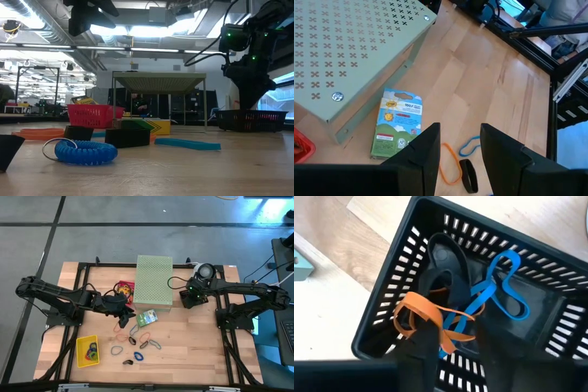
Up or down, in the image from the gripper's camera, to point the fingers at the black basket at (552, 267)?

To point right at the black basket at (552, 267), the image-frame shift for the gripper is up.

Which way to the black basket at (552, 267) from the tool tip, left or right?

Horizontally, the black basket at (552, 267) is offset from the gripper to the right.

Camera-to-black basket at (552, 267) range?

The black basket at (552, 267) has a depth from the camera of 117 millimetres.

